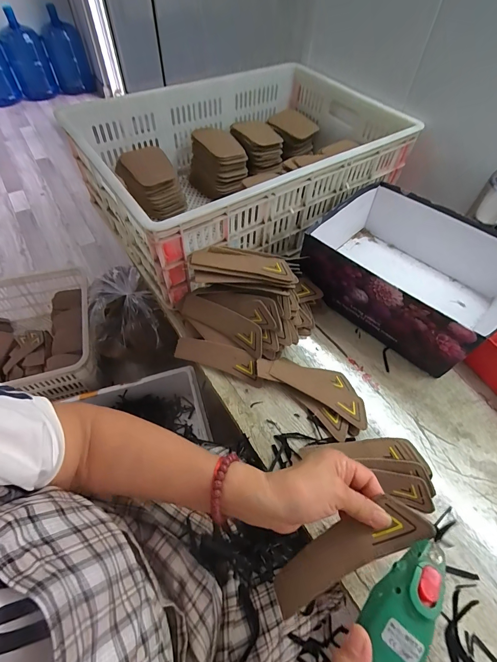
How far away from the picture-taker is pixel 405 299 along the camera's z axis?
467 millimetres

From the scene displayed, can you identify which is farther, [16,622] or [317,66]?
[317,66]

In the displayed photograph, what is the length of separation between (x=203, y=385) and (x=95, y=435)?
0.797 meters

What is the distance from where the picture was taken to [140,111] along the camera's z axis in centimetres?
70.5

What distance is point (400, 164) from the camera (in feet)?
2.330

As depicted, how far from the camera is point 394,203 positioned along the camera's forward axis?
0.661 metres

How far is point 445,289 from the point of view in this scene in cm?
64.4

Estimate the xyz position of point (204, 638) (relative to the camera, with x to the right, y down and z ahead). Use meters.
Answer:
(-0.039, 0.276, 0.286)

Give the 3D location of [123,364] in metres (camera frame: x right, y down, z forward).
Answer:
(-0.398, 0.107, 1.014)

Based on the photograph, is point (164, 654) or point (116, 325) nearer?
point (164, 654)

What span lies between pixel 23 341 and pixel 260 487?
1102 millimetres

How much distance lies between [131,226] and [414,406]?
556 mm

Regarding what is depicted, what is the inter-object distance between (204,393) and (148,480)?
31.97 inches

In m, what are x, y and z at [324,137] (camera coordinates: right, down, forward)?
(0.215, -0.545, 0.894)

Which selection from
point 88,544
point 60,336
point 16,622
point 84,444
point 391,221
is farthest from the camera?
point 60,336

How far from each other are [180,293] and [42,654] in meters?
0.457

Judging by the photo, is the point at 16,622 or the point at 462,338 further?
the point at 462,338

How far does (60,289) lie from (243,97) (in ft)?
3.061

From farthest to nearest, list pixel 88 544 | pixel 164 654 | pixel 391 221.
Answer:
pixel 391 221
pixel 164 654
pixel 88 544

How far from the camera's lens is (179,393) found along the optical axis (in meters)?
1.007

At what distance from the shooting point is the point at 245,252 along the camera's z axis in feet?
1.728

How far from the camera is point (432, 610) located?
0.220m

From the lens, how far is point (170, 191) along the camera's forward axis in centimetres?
69.5
